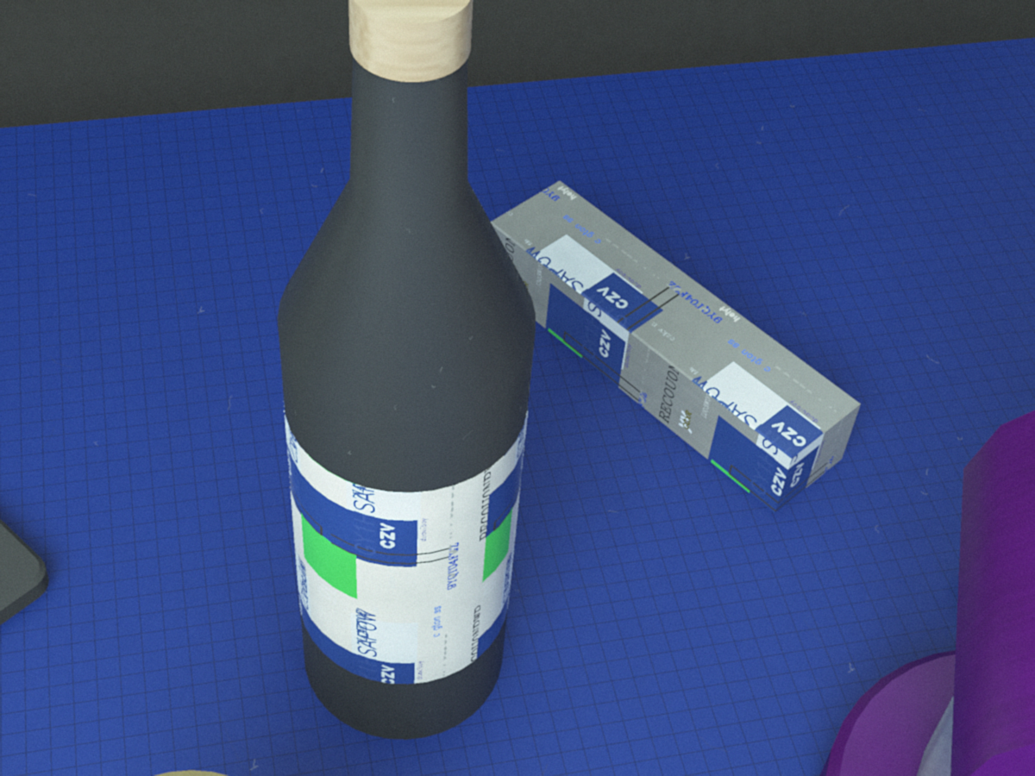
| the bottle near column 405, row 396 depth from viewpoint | 440 millimetres |
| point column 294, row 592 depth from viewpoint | 621 millimetres |
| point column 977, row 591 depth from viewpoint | 457 millimetres |
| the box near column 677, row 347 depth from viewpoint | 667 millimetres |
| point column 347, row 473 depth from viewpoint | 468 millimetres |
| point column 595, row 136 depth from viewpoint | 813 millimetres |
